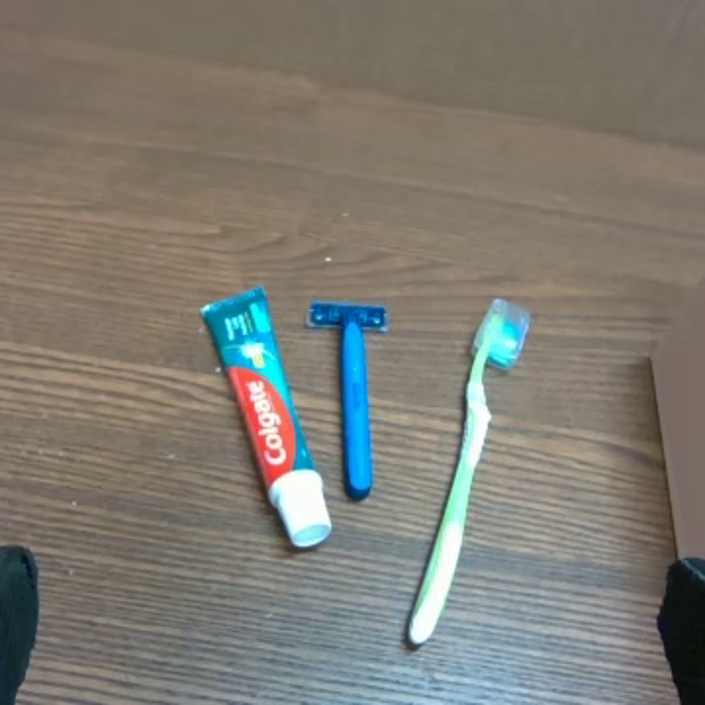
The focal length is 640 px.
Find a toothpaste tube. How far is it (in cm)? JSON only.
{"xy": [237, 316], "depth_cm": 31.6}
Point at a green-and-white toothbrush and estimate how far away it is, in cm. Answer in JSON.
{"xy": [506, 322], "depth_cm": 34.8}
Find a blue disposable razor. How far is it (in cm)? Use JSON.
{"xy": [355, 316], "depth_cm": 33.7}
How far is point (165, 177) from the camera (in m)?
0.419
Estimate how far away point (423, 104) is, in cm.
56.0
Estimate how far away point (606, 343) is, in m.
0.360
